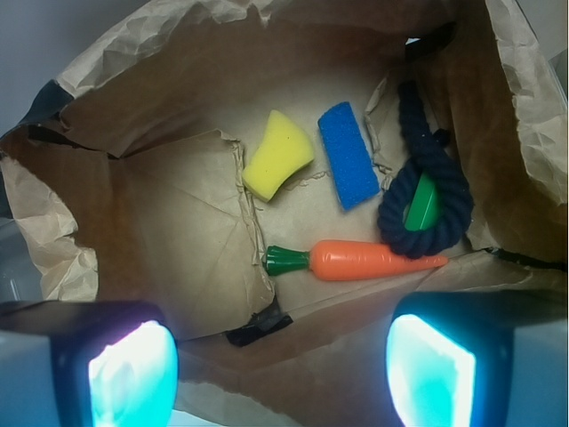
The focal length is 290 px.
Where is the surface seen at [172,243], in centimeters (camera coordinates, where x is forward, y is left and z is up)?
(22.8, 7.6, -2.0)

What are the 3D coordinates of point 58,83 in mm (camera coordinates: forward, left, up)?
(112, 86, 55)

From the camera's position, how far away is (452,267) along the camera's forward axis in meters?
0.195

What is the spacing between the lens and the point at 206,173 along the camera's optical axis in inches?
8.90

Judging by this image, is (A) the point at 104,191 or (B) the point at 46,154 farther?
(A) the point at 104,191

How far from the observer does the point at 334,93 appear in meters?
0.216

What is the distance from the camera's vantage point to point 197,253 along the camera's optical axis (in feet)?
0.742

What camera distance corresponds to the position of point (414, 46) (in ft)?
0.633

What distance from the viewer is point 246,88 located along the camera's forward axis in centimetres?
21.5

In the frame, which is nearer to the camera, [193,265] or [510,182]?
[510,182]

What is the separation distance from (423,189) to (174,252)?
7.35 inches

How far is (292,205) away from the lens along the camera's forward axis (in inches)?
8.86

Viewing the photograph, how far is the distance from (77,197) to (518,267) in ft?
0.823

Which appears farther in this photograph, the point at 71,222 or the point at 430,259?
the point at 430,259

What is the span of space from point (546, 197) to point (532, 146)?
1.19 inches

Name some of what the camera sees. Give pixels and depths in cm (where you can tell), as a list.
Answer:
- carrot [356, 261]: 20.2 cm
- green sponge [421, 205]: 19.4 cm
- yellow sponge [278, 157]: 19.5 cm
- dark blue rope [453, 196]
- blue sponge [348, 157]: 20.0 cm
- paper bag [169, 223]: 22.9 cm

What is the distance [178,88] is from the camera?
0.625ft

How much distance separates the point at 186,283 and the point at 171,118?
12.7cm
